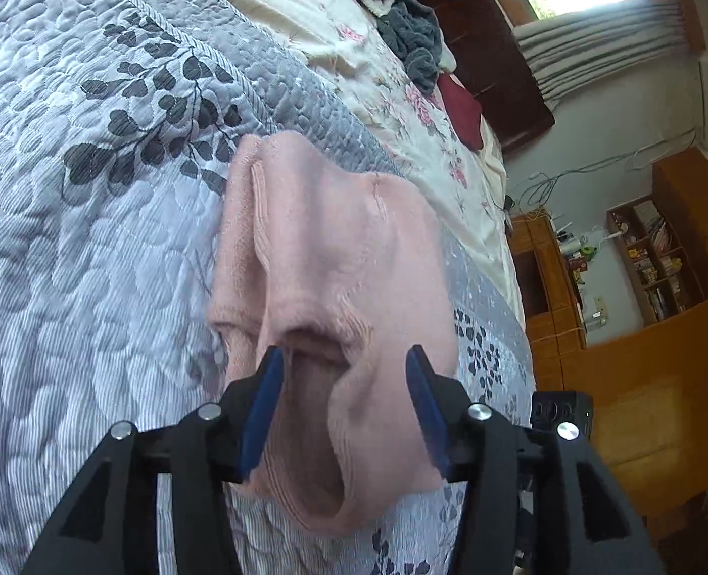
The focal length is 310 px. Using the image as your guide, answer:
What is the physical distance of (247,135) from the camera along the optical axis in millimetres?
224

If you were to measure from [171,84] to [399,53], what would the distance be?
3.042 feet

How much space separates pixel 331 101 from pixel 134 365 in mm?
381

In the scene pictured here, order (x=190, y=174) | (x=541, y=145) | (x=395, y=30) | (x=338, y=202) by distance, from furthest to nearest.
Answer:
1. (x=541, y=145)
2. (x=395, y=30)
3. (x=338, y=202)
4. (x=190, y=174)

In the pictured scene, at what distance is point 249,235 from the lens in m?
0.190

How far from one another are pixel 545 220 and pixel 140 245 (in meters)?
2.653

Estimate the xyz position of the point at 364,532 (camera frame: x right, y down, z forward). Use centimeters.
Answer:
(1.0, 20.0, 19.4)

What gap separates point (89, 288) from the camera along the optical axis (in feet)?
0.358

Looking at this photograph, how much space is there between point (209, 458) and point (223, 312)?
0.112m

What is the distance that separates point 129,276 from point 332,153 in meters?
0.292

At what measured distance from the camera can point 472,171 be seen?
1.007m

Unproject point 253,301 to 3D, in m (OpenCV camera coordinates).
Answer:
(-0.058, 0.009, 0.174)

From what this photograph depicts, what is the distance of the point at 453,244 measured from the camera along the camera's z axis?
0.614 meters

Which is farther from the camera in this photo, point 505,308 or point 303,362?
point 505,308

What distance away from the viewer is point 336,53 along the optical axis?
40.4 cm

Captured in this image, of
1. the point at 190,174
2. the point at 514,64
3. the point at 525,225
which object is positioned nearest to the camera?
the point at 190,174

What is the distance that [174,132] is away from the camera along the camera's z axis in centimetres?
16.6

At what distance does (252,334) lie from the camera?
0.174m

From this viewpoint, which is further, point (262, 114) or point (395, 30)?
point (395, 30)

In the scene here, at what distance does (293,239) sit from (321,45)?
1.358 feet

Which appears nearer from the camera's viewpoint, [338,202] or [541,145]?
[338,202]

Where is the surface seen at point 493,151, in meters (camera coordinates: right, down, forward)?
(0.714, -0.683, 1.354)

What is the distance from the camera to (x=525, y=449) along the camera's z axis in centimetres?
6.8
